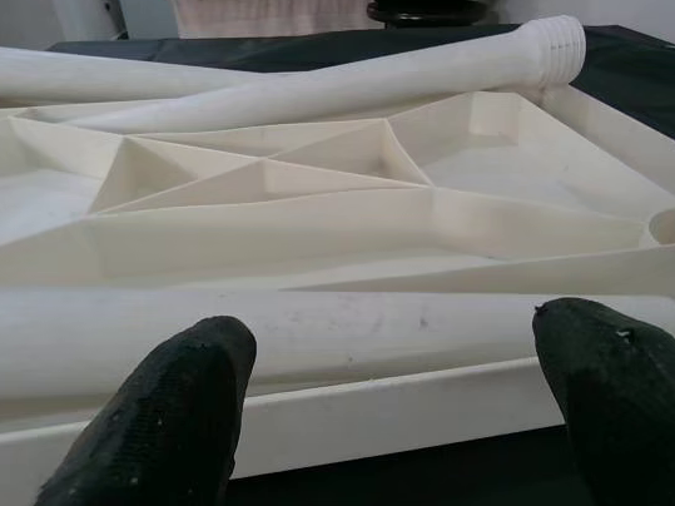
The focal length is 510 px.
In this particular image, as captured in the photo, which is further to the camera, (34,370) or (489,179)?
(489,179)

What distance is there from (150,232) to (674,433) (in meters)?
0.222

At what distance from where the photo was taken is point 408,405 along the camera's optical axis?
0.142 meters

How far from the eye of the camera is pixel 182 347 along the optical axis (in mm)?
81

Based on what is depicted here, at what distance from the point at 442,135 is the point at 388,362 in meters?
0.242

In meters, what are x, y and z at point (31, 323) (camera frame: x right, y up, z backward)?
(-0.090, -0.021, -0.153)

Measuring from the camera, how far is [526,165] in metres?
0.338

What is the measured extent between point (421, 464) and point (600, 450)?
3.87 inches

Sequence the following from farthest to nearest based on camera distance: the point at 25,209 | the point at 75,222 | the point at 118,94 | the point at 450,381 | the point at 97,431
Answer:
the point at 118,94 → the point at 25,209 → the point at 75,222 → the point at 450,381 → the point at 97,431

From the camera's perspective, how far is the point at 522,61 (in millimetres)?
353

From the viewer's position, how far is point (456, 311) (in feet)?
0.524

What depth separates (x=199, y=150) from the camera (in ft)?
0.997

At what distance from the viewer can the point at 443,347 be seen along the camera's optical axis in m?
0.156

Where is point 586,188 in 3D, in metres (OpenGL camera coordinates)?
(0.147, 0.038, -0.292)

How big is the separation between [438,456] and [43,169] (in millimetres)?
313

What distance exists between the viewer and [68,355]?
0.501 feet

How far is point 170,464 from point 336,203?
0.192 m

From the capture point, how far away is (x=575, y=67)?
0.349m

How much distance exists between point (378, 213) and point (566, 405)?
0.174 m

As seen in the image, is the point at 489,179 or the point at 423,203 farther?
the point at 489,179

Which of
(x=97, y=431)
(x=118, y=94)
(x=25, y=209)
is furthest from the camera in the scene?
(x=118, y=94)

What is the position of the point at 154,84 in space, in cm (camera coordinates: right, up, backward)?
(-12.9, 12.0, -37.2)

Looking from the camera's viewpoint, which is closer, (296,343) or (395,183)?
(296,343)
